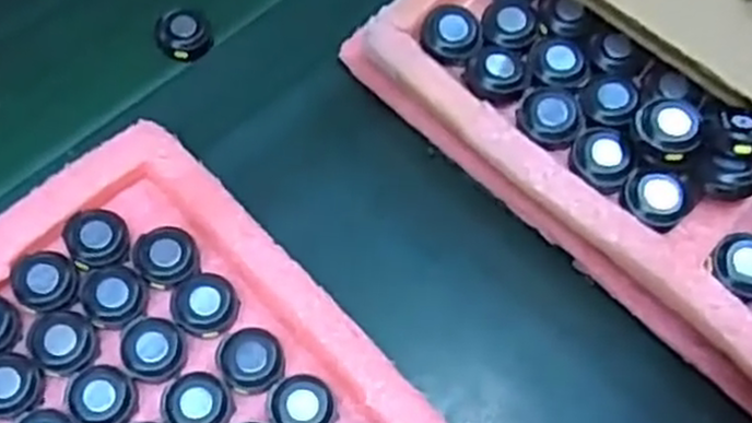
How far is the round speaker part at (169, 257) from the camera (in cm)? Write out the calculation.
Edge pixels: (131, 257), (198, 257)
Real span ≈ 3.2 cm
Span in the image = 198 - 131 = 67 px
Focal length ≈ 800 px
Depth = focal length × real span / span in the image = 800 × 3.2 / 67 = 38.2 cm
